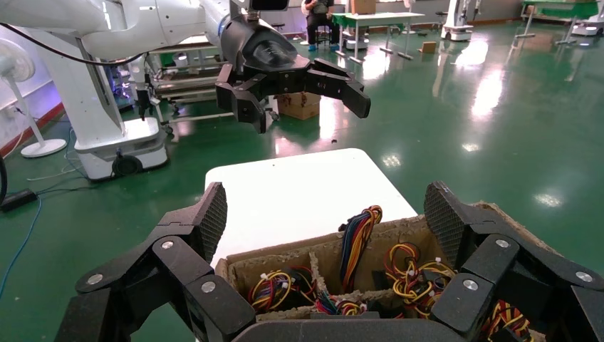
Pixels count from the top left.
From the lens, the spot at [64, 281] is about 164.0 centimetres away.
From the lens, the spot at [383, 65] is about 476.2 centimetres away.
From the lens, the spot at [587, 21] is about 549.7 centimetres away.
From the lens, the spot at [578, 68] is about 432.3 centimetres away.
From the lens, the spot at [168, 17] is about 51.5 centimetres away.
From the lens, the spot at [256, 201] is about 91.1 centimetres away.
